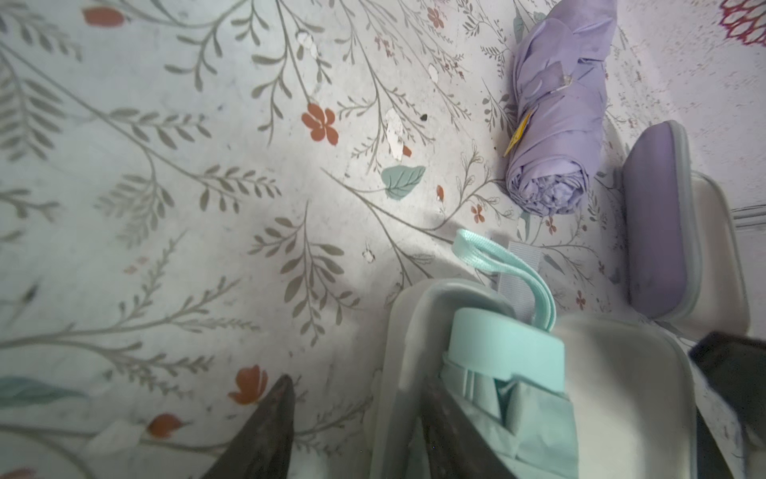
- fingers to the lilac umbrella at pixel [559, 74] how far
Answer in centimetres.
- 21 cm
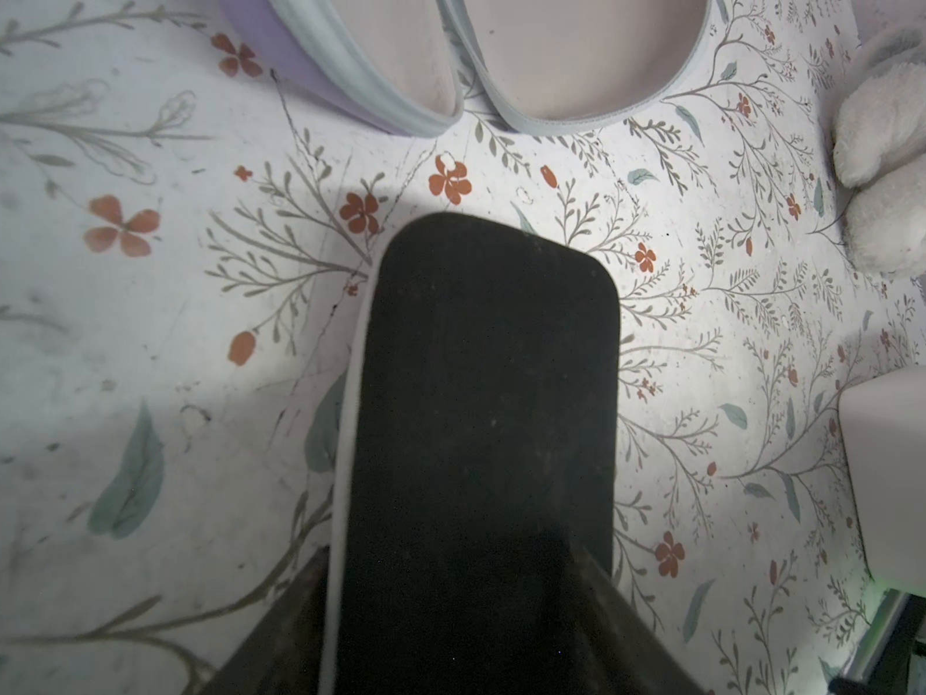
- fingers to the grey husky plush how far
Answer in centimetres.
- 42 cm
